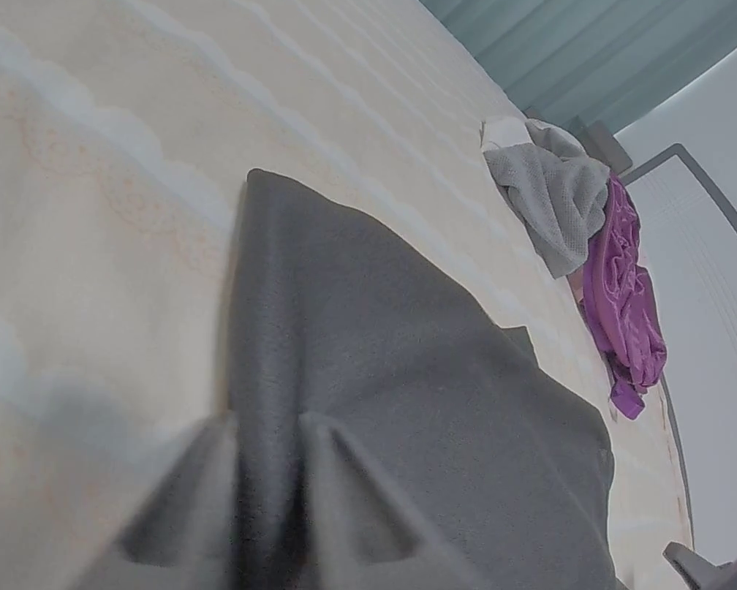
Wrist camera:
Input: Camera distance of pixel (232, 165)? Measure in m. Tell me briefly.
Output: Around 0.128 metres.
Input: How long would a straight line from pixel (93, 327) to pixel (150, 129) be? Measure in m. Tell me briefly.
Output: Just about 0.072 metres.
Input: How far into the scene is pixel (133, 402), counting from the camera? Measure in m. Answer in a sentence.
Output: I'd say 0.077 metres.
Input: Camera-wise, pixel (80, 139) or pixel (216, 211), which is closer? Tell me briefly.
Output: pixel (80, 139)
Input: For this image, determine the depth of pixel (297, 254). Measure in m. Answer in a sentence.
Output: I'd estimate 0.123 metres.
